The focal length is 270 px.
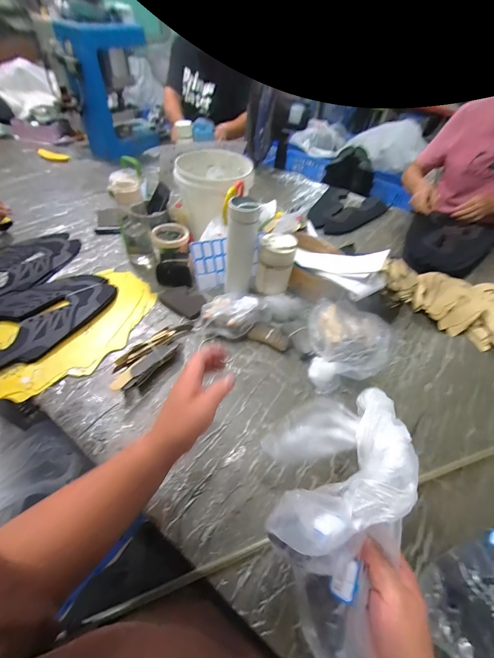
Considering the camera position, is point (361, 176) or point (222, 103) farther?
point (361, 176)

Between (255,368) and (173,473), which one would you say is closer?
(173,473)

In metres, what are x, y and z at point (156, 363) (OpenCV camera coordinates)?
(-0.169, 0.064, 0.510)

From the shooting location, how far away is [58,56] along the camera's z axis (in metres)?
0.920

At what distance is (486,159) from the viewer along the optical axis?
875 mm

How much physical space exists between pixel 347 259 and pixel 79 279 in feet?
2.033

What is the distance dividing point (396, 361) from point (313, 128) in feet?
7.308

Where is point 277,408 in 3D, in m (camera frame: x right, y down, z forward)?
(0.056, 0.146, 0.506)

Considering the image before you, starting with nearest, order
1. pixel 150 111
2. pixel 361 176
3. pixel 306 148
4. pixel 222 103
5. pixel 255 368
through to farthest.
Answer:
pixel 255 368 → pixel 222 103 → pixel 361 176 → pixel 150 111 → pixel 306 148

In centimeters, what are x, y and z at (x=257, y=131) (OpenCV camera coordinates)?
(4.0, -74.9, 103.7)

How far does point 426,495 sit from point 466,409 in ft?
0.663

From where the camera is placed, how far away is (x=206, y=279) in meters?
0.691

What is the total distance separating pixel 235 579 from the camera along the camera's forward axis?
0.343m

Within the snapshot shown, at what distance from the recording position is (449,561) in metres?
0.329

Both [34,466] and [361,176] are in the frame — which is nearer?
[34,466]

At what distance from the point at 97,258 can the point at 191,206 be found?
0.290 metres

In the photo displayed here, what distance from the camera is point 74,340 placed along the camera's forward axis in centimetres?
55.3

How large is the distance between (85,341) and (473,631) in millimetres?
687

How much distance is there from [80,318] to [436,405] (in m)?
0.733

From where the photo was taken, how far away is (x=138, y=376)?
48.6 centimetres

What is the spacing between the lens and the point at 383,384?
541mm

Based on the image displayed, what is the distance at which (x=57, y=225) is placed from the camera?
2.726 feet

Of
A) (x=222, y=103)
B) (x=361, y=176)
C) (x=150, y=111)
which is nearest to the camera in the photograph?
(x=222, y=103)
